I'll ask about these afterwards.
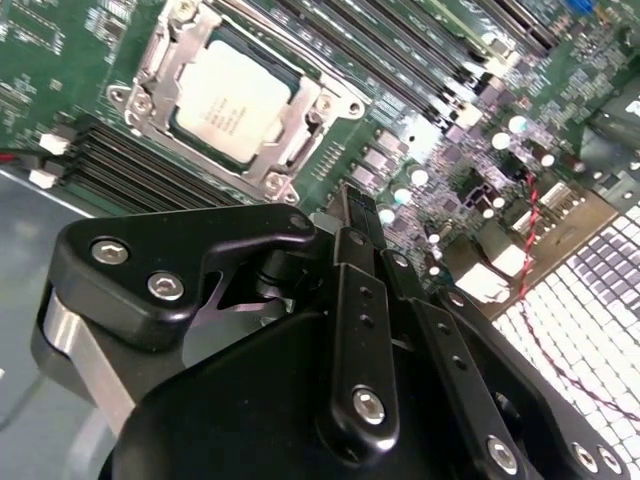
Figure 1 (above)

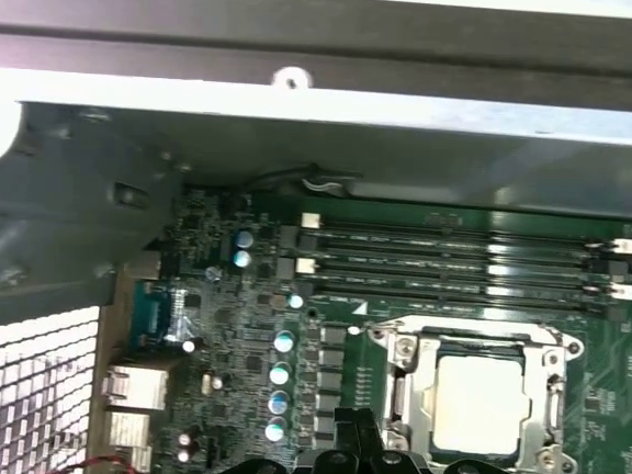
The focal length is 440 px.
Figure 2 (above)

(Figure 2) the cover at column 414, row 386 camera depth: 20cm
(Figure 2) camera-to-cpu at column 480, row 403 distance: 20cm
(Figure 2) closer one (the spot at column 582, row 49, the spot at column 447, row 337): The spot at column 582, row 49
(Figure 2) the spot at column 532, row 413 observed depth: 20cm
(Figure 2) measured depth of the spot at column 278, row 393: 20cm
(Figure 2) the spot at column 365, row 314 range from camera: 21cm
